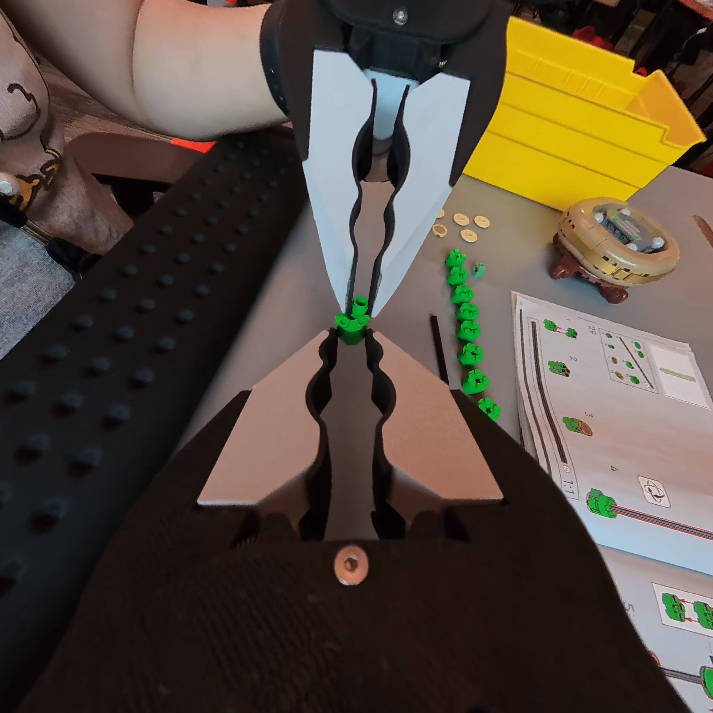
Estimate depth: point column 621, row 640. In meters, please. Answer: In camera coordinates, point column 621, row 640 has a depth of 0.045m.
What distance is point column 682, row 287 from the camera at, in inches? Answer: From the lens, point column 682, row 287 is about 13.1in away.
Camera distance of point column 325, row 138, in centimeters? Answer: From where the picture was taken, point column 325, row 138 is about 12.2cm away.
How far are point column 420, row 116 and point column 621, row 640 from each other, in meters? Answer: A string stretched from point column 420, row 116 to point column 621, row 640 would measure 0.161m.
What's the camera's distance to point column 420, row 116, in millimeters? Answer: In this image, the depth of point column 420, row 116 is roughly 122mm.
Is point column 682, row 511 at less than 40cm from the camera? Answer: Yes.
